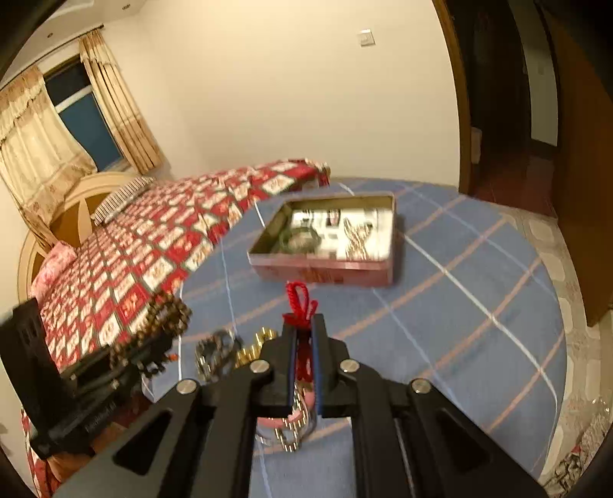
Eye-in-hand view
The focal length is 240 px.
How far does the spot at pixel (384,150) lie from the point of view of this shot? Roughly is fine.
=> 51 in.
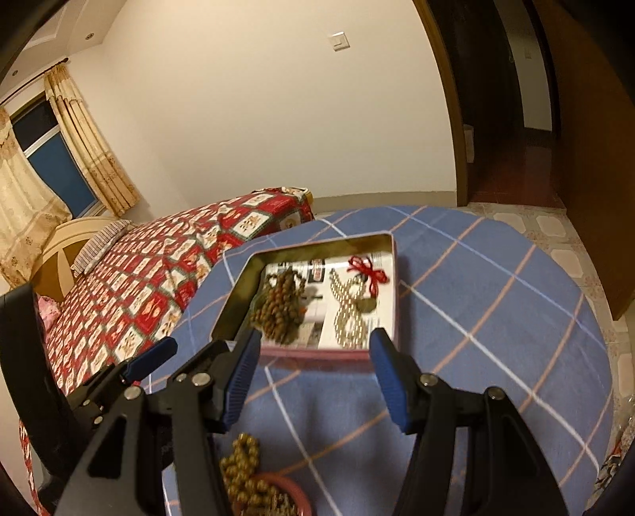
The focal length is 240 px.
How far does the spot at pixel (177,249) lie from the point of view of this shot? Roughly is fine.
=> 23 in.
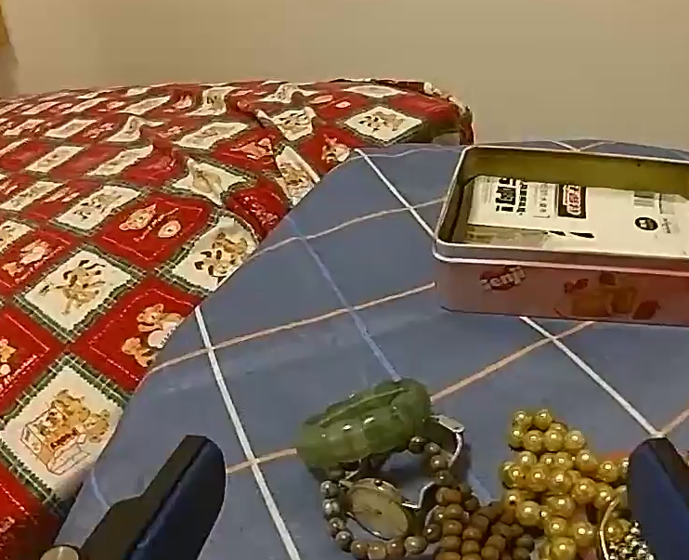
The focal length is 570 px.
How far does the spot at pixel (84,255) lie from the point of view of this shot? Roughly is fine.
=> 18 in.
